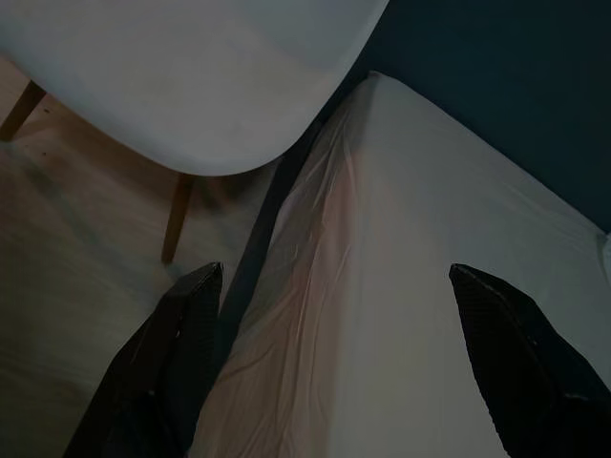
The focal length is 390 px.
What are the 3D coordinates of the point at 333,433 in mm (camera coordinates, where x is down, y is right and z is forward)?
(182, 25, 325)

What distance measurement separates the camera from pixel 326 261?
45.4 centimetres

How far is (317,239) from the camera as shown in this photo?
1.633ft

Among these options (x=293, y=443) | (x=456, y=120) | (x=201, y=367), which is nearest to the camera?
(x=201, y=367)

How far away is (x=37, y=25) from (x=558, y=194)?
39.70 inches

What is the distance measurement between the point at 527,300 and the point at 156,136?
40.4 cm

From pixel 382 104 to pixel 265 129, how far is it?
0.274 meters

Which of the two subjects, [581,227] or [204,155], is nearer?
[204,155]

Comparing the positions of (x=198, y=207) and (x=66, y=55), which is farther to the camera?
(x=198, y=207)

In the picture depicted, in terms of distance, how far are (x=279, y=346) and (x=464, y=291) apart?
359 mm

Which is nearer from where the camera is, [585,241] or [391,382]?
[391,382]

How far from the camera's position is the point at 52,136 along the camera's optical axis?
0.774 meters

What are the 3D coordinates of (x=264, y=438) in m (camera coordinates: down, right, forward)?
(0.208, -0.038, 0.363)

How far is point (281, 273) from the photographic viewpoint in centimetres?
53.5

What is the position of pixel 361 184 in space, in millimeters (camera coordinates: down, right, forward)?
(-50, 77, 519)

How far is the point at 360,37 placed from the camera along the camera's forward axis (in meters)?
0.571

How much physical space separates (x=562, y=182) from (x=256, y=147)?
763mm

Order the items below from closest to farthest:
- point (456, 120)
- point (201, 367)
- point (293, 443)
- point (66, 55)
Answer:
1. point (201, 367)
2. point (293, 443)
3. point (66, 55)
4. point (456, 120)

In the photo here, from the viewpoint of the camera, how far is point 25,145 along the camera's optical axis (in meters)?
0.748

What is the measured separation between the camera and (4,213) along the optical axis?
71.7 centimetres

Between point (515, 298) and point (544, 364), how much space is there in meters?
0.019

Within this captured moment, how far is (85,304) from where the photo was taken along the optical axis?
0.726 meters

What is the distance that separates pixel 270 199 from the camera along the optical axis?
89.3cm
